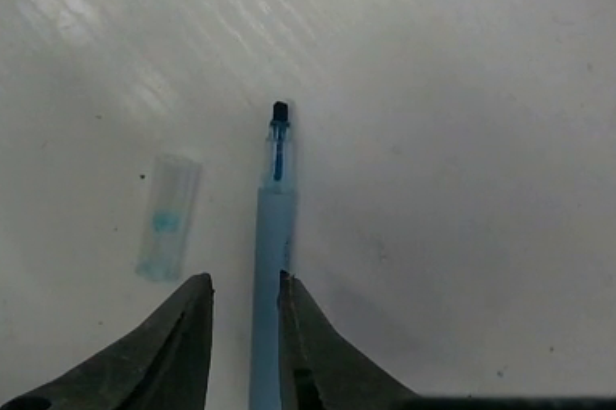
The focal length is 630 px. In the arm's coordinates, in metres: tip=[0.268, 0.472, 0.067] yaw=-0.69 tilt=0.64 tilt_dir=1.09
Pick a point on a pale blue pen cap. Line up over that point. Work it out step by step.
Pale blue pen cap: at (176, 174)
Spot straight below the gripper: (272, 236)
Offset right in the picture ≈ -0.030 m
Offset up in the picture ≈ 0.018 m
Picture right, in the arm's axes = (cos(yaw), sin(yaw)) = (cos(-0.69), sin(-0.69)) = (0.771, -0.637)
Picture up, in the arm's axes = (-sin(yaw), cos(yaw)) = (0.637, 0.771)
Move = offset right · picture right + offset up · picture up = -0.030 · (0.771, -0.637) + 0.018 · (0.637, 0.771) = (-0.012, 0.033) m
Target = tip + move = (0.268, 0.472) + (-0.012, 0.033) = (0.256, 0.505) m
Distance to move = √((-0.012)² + 0.033²) = 0.035 m
Lined up before moving (within 0.02 m)? 0.035 ≥ 0.02, so no
